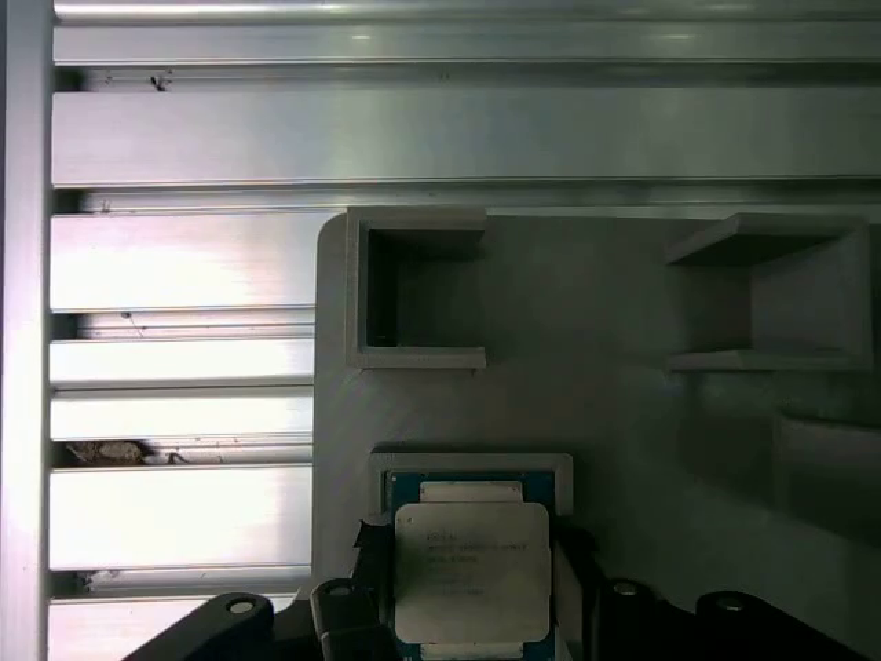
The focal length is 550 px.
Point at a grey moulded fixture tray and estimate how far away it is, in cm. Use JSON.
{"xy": [793, 309], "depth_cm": 15.0}
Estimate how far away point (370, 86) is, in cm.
17.7
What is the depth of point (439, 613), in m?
0.148
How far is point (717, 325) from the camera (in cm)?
16.8
